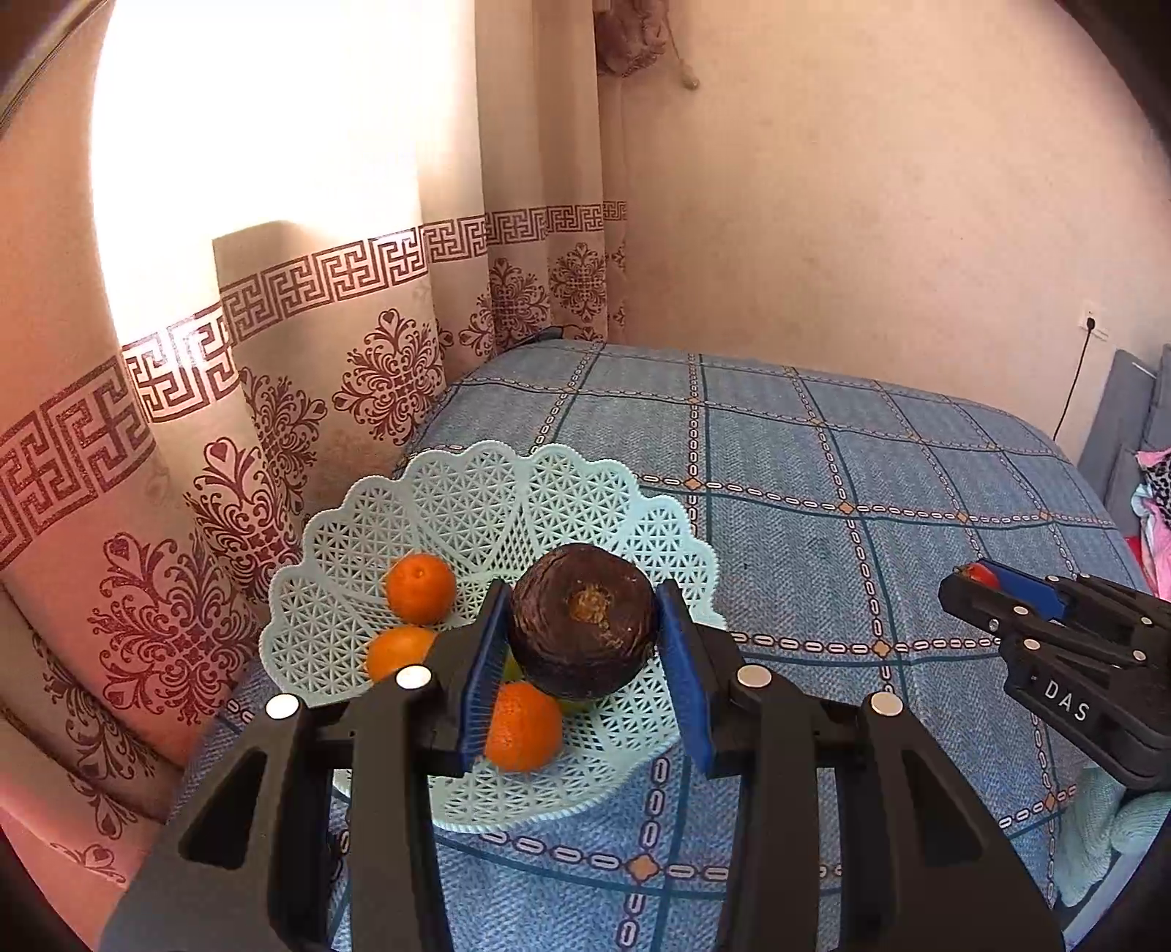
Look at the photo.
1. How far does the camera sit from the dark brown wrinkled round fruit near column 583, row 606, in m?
0.105m
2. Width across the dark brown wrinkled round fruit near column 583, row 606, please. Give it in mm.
35mm
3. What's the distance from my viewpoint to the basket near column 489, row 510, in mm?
272mm
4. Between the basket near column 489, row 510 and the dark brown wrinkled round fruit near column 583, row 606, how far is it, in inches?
7.0in
